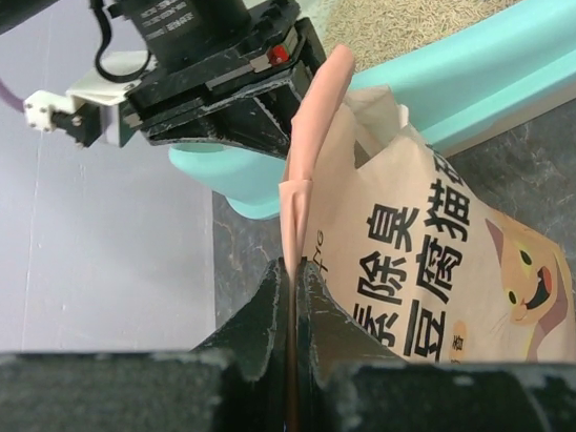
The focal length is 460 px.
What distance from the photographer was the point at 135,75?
274 mm

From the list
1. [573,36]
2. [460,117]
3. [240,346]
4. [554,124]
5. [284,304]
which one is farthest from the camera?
[554,124]

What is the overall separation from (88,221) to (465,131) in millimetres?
470

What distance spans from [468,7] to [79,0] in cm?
53.4

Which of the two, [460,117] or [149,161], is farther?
[149,161]

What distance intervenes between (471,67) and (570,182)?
0.133m

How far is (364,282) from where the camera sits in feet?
0.590

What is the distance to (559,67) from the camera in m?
0.254

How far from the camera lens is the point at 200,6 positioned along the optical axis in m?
0.219

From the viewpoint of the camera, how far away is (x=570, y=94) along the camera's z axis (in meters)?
0.303

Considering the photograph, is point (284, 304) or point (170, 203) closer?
point (284, 304)

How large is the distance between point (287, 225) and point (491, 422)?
0.111 m

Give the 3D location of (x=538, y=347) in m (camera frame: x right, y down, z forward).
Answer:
(0.138, 0.072, 0.245)

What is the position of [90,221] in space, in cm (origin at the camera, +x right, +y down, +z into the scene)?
(-25.0, 0.7, 58.3)

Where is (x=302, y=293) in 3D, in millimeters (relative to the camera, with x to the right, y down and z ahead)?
(4, 19, 113)

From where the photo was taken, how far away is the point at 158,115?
25.3 centimetres

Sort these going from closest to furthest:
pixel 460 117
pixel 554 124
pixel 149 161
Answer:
1. pixel 460 117
2. pixel 554 124
3. pixel 149 161

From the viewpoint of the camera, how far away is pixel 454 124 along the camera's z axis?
0.986 feet

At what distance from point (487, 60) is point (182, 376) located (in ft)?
0.916

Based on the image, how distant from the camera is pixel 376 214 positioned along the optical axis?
0.624 ft

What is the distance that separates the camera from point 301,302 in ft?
0.353

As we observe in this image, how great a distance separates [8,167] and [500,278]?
0.541 m

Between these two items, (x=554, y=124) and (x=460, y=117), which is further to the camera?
(x=554, y=124)
